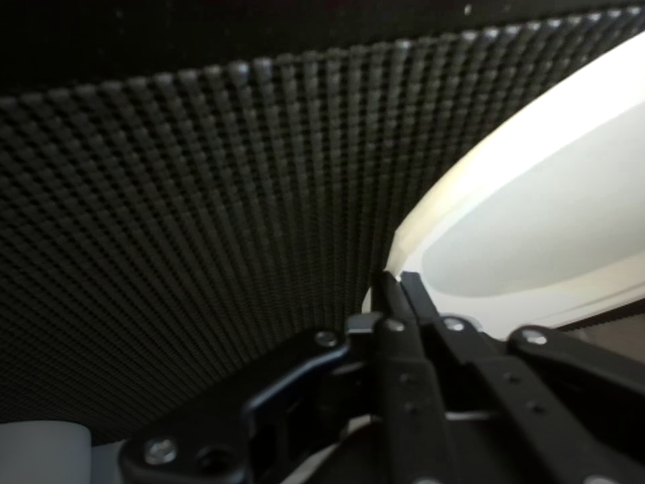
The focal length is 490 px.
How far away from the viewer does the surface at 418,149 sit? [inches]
5.8

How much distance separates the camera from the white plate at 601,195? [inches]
6.9

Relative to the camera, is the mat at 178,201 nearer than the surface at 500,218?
yep

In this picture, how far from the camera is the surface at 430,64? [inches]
4.7

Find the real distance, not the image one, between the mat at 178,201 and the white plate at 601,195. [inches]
5.7

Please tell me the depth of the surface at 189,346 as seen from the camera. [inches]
9.3

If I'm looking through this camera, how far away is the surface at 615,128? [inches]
5.6

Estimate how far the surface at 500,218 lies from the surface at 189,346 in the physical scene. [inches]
6.0

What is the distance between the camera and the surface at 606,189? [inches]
6.8

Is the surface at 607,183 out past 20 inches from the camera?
nope

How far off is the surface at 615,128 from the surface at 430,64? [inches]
2.5

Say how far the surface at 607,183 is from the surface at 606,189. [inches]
0.2

